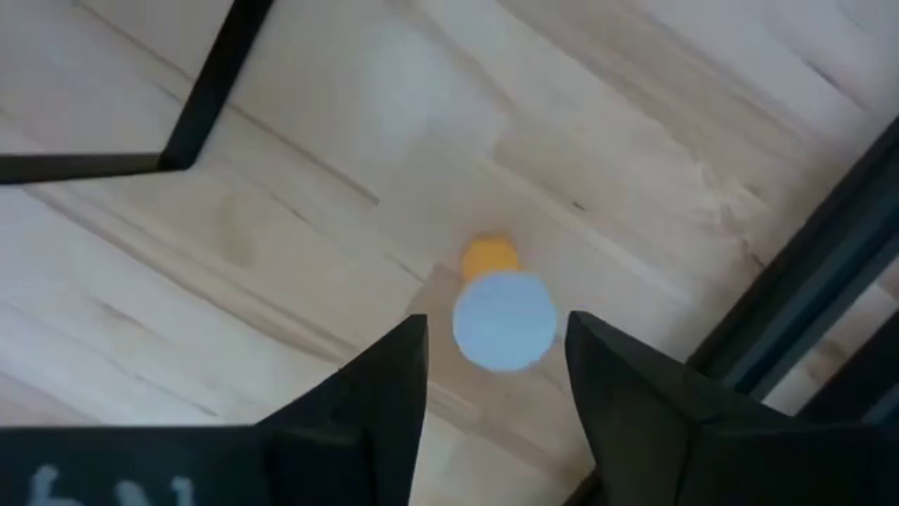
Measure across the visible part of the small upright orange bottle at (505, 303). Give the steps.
Physical size ≈ 2.4 cm
Edge pixels: (455, 303), (552, 303)
Size in the image = 552 - 455 = 97 px
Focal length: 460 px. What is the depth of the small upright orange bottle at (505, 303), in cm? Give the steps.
Distance = focal length * physical size / size in the image = 460 * 2.4 / 97 = 11.4 cm
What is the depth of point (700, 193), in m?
0.17
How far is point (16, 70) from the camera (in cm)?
15.7
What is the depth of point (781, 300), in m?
0.16
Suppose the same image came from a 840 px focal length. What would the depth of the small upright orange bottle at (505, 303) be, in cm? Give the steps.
Distance = focal length * physical size / size in the image = 840 * 2.4 / 97 = 20.8 cm
